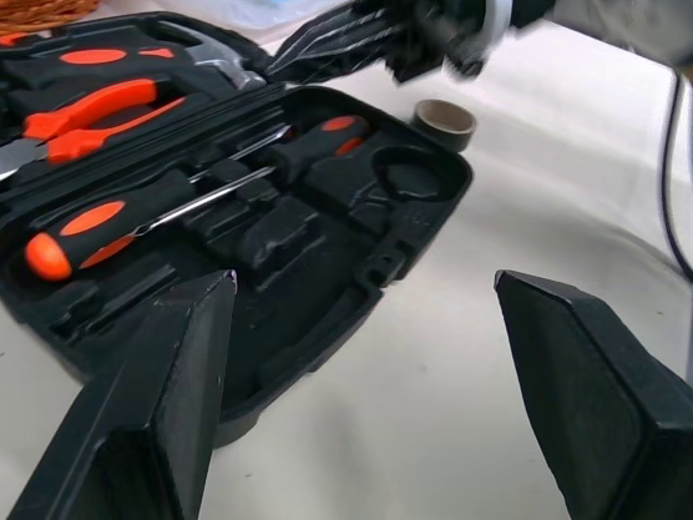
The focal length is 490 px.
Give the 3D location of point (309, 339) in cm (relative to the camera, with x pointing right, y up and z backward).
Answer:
(-1.5, -3.2, -19.5)

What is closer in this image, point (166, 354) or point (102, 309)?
point (166, 354)

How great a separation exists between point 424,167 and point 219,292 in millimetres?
232

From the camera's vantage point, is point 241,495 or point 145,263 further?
point 145,263

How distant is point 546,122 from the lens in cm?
41.0

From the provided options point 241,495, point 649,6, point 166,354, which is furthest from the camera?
point 649,6

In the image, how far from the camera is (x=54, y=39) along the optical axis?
1.001ft

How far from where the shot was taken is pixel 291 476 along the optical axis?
6.68 inches

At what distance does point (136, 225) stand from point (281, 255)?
65mm

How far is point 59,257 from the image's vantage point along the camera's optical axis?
7.44 inches

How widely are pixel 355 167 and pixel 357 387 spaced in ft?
0.417

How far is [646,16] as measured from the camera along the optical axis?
257mm

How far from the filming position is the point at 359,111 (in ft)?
1.031

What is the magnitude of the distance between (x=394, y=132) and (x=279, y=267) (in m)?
0.130

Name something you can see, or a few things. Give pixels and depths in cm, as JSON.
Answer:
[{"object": "greyish tape roll", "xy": [444, 116], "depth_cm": 37.8}]

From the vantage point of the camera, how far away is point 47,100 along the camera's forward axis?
25.7 centimetres

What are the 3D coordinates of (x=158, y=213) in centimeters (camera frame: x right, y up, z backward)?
(-8.5, 2.1, -22.0)

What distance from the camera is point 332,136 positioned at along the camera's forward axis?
0.291 meters
